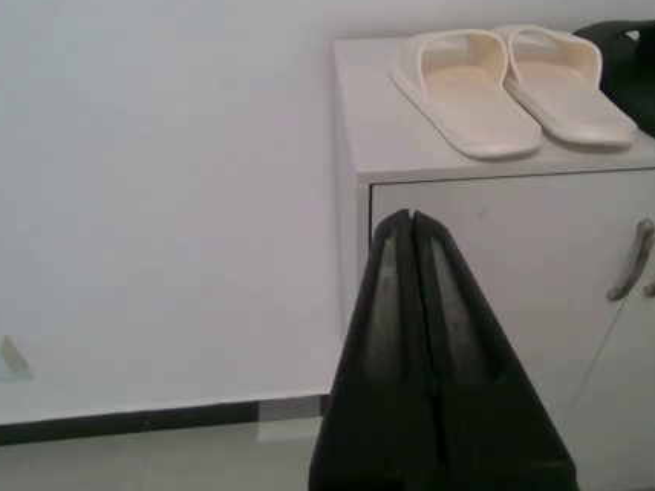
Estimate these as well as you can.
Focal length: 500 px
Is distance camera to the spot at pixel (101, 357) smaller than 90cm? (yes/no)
Yes.
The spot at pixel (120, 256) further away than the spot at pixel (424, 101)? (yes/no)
Yes.
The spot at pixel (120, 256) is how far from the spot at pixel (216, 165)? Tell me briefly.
Approximately 16.5cm.
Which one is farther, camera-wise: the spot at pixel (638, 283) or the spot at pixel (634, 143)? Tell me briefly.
Farther: the spot at pixel (638, 283)
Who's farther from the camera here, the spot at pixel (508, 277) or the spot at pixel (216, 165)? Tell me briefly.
The spot at pixel (216, 165) is further.
